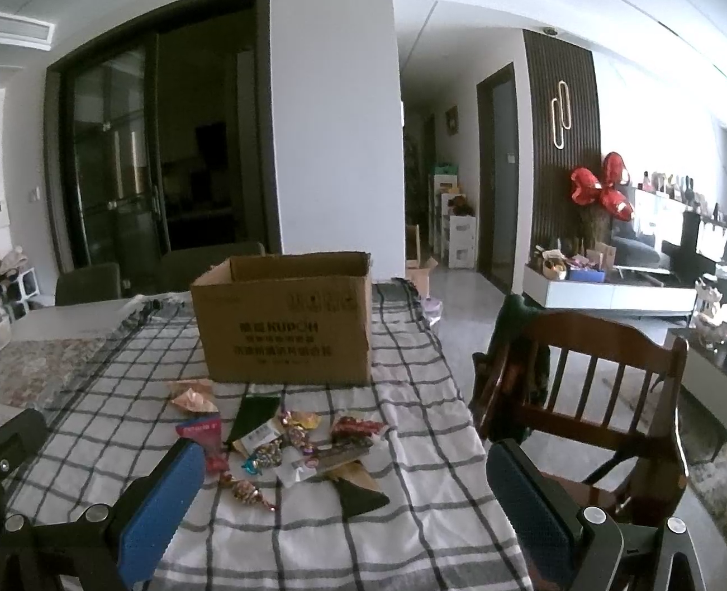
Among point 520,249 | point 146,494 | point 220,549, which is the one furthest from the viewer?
point 520,249

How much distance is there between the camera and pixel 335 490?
282 millimetres

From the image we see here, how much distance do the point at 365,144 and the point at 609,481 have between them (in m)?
1.792

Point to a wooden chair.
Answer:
(592, 389)

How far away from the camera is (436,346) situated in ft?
1.754

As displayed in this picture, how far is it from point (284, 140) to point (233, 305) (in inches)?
51.38

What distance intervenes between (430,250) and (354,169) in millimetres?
2671

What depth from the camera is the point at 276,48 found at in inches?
51.37

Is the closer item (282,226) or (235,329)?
(235,329)

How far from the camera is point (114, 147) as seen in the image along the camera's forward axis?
1.497 metres

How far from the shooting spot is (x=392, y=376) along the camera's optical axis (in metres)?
0.467

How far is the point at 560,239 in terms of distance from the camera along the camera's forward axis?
2359 mm

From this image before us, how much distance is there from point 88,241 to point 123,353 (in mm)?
1761

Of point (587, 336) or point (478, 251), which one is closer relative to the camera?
point (587, 336)

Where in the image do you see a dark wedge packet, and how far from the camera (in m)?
(361, 498), 0.269 m

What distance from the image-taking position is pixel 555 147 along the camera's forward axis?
2148mm

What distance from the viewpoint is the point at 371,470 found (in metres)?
0.306

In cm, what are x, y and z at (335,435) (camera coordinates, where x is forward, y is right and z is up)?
(35.0, -3.0, -15.0)

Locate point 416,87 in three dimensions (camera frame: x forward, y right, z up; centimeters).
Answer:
(383.8, 69.6, 269.9)
